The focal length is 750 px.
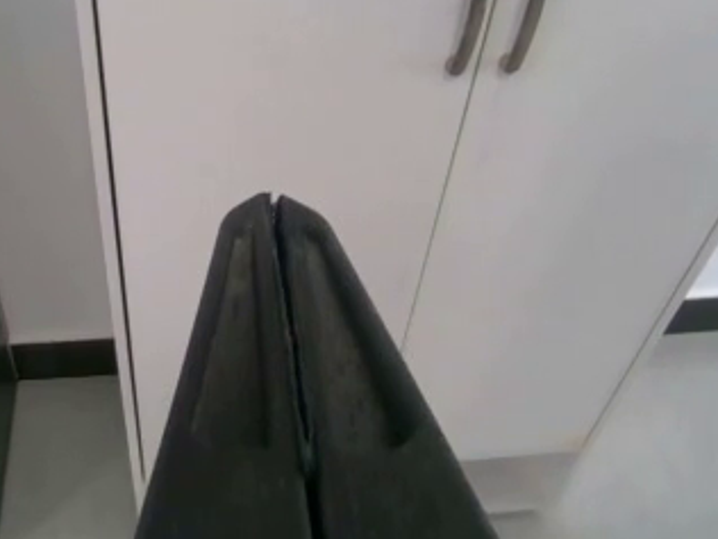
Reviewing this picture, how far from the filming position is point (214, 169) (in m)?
0.47

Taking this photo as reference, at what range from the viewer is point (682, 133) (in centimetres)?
55.9

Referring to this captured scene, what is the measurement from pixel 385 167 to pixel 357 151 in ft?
0.09

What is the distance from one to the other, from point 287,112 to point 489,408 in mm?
401

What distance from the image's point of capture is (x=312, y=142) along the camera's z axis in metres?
0.48

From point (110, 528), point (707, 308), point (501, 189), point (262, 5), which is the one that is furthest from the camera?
point (707, 308)

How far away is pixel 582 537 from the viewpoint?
906 mm

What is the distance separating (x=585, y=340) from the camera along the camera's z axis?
0.70 metres

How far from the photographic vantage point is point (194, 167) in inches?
18.51

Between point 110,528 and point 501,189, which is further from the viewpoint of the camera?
point 110,528

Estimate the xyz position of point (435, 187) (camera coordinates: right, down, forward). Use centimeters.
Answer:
(5.0, -5.7, 53.6)

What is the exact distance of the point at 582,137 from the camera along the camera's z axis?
0.54 metres

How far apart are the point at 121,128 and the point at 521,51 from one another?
0.811ft

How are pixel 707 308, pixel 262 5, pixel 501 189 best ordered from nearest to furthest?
pixel 262 5 < pixel 501 189 < pixel 707 308

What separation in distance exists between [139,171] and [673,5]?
1.116 feet

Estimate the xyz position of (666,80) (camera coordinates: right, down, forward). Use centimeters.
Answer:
(19.5, -12.3, 52.4)

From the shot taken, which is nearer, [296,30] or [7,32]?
[296,30]

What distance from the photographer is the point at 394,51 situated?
0.45 meters

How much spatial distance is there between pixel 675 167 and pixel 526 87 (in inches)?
5.91

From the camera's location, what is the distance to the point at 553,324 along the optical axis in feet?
2.21

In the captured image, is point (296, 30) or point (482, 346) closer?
point (296, 30)

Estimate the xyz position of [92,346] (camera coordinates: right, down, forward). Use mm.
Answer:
(-336, 99, 898)

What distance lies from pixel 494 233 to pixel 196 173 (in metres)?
0.23
